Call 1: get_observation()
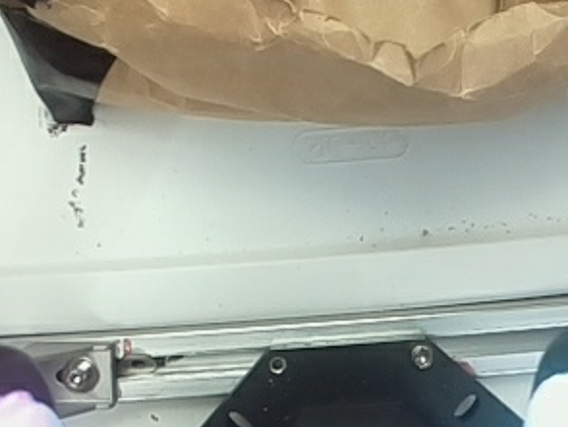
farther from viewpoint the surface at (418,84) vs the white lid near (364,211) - The white lid near (364,211).
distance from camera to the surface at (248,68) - 0.167 meters.
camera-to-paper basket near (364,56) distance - 0.152 meters.
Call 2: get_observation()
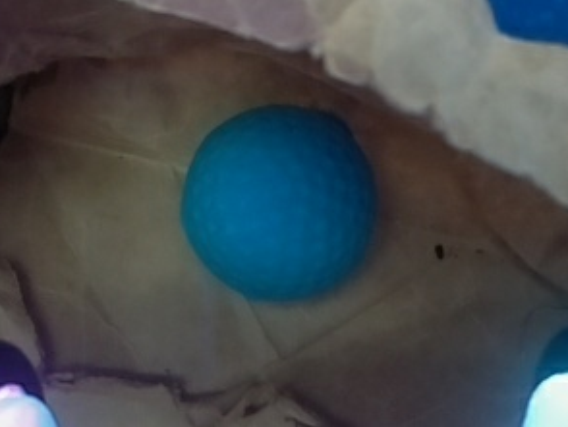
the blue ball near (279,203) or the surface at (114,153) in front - The blue ball near (279,203).
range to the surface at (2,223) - 0.140 meters.
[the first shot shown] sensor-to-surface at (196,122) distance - 0.279 meters.
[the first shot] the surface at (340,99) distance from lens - 0.170 meters.
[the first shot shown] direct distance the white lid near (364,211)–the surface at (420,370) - 0.069 meters.
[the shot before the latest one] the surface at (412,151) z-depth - 0.278 meters.
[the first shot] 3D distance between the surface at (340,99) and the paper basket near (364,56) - 0.020 meters.
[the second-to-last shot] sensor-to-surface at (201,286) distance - 0.279 meters.
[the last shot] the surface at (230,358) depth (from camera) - 0.143 meters.
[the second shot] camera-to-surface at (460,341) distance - 0.152 meters.
